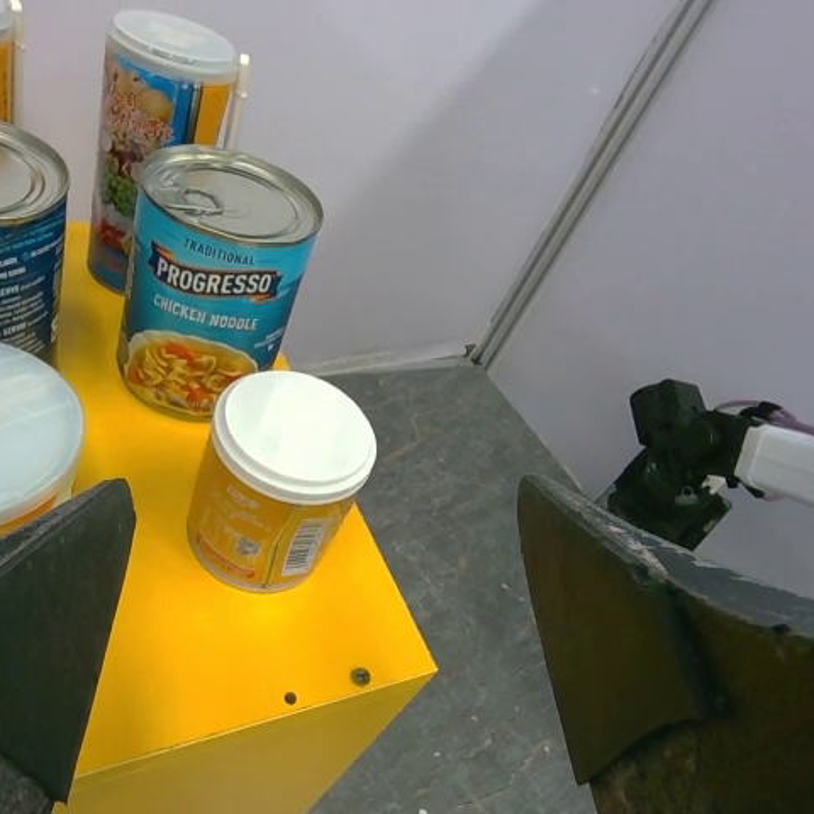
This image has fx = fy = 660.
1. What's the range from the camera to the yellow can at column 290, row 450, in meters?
Close to 0.249 meters.
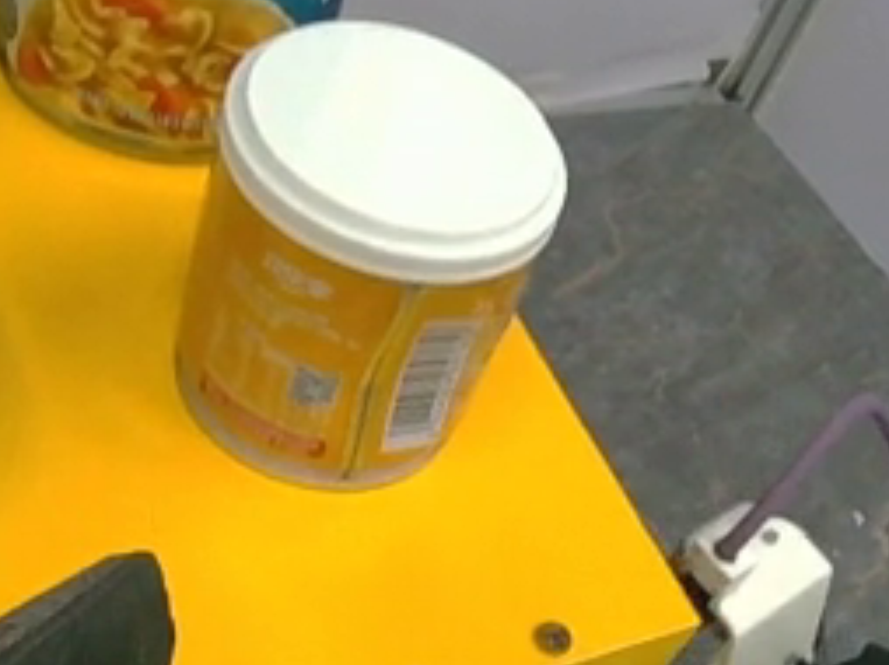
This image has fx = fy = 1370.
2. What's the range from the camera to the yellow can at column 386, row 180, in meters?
Close to 0.245 meters.
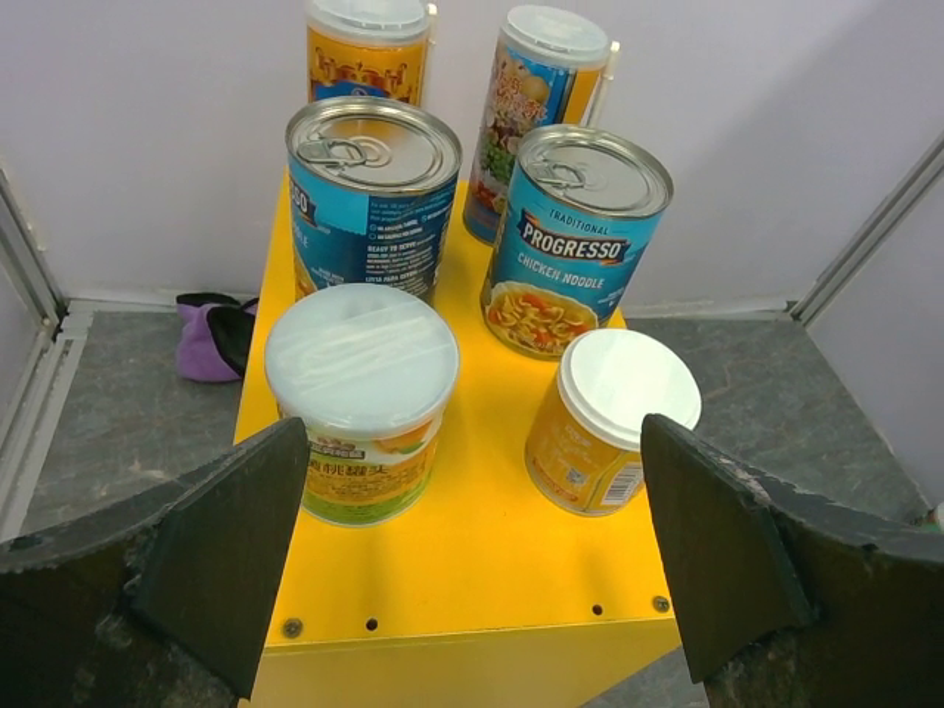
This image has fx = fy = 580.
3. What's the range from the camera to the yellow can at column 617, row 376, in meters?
Close to 0.258 meters.
